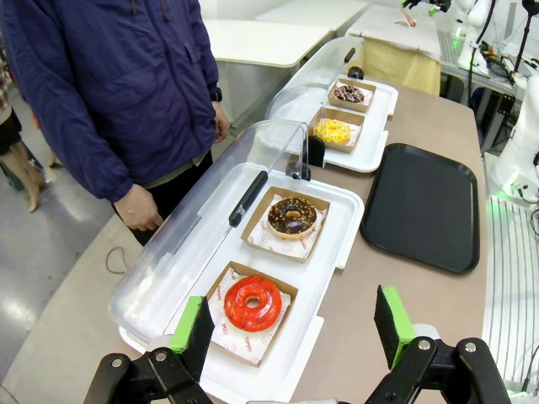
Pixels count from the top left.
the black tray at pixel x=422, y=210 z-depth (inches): 24.1
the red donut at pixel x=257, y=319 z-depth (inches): 17.4
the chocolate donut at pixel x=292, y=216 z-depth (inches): 22.9
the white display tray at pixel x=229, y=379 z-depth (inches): 16.1
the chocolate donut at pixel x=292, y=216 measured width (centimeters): 9.1
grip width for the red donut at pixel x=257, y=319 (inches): 3.5
